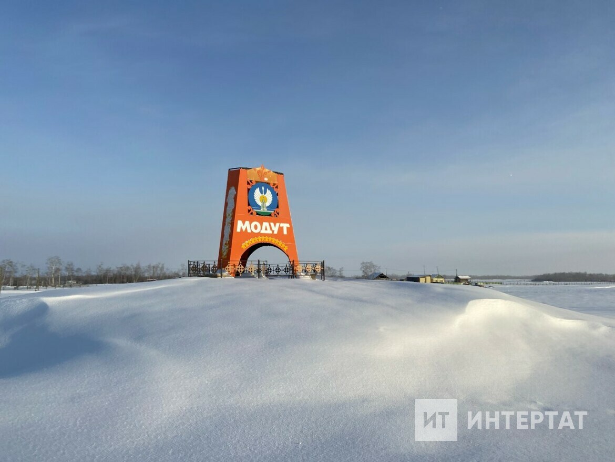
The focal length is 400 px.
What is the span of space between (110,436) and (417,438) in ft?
15.2

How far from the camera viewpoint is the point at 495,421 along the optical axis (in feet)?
22.6

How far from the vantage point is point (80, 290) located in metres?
14.5

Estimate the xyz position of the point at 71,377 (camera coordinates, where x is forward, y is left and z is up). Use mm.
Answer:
(7797, 4558, -2814)

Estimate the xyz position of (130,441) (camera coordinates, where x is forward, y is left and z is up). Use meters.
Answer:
(5.92, 2.59, -3.07)

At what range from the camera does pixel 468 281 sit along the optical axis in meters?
63.3

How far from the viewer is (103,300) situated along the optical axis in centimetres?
1273

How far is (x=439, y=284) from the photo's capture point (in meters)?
16.6

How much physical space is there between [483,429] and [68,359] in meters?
8.25

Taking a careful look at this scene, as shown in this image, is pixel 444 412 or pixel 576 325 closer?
pixel 444 412

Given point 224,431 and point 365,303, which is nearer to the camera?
point 224,431

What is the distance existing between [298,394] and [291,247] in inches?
609

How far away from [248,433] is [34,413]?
11.7 ft

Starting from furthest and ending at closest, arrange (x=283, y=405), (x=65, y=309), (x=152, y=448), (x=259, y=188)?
(x=259, y=188) > (x=65, y=309) > (x=283, y=405) > (x=152, y=448)

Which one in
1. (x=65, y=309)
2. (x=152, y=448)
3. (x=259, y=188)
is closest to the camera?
(x=152, y=448)

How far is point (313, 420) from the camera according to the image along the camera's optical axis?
661cm

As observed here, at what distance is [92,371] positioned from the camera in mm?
7977

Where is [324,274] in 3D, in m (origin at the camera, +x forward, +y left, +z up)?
(20.94, -0.86, -2.27)

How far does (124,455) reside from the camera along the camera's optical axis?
558cm

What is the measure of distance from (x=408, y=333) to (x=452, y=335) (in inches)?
49.3

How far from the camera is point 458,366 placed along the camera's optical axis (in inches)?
351

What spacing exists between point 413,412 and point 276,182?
1730cm

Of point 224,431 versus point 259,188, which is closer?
point 224,431
